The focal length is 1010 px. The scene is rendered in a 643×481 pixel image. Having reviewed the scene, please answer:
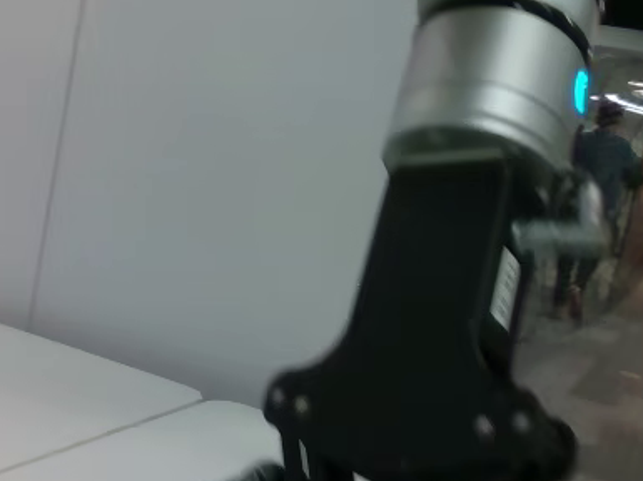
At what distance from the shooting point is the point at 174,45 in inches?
40.79

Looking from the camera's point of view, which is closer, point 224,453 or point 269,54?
point 224,453

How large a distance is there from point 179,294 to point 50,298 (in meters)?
0.153

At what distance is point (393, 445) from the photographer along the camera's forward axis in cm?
30.1

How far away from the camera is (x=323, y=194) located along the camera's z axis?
986 millimetres

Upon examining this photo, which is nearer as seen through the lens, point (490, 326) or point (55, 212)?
point (490, 326)

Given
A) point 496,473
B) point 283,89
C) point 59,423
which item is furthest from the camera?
point 283,89

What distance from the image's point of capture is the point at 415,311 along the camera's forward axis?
12.51 inches

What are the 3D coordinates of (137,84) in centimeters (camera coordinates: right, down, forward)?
(-19.0, -16.2, 104.9)

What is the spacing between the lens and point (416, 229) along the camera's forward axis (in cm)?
33.2

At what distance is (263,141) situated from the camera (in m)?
1.005

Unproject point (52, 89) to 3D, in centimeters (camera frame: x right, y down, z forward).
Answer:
(-28.8, -16.2, 108.3)

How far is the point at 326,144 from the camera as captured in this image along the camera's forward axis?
98.5 centimetres

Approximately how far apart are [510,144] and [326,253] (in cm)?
65.6

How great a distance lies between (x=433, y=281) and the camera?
31.9 cm

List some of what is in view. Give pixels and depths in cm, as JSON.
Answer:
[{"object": "white wall", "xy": [12, 89], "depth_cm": 109.8}]

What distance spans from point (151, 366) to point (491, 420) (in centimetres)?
78.9

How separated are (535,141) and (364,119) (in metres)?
0.646
